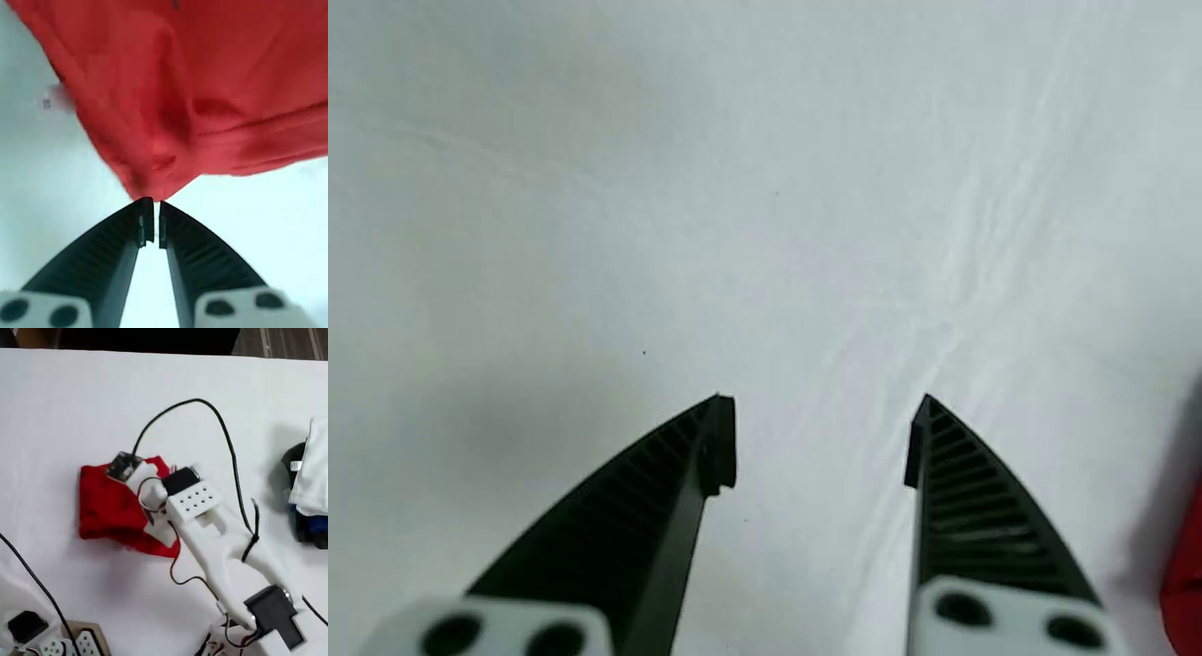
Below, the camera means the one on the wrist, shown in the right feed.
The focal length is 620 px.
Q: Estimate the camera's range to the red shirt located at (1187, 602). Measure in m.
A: 0.221 meters
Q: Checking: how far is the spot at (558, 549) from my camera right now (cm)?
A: 8.8 centimeters
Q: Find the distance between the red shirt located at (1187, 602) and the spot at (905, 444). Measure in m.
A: 0.113 meters
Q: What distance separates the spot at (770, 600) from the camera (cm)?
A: 25.5 centimeters
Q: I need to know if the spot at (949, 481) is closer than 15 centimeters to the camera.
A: yes
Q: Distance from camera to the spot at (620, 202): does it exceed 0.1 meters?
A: yes
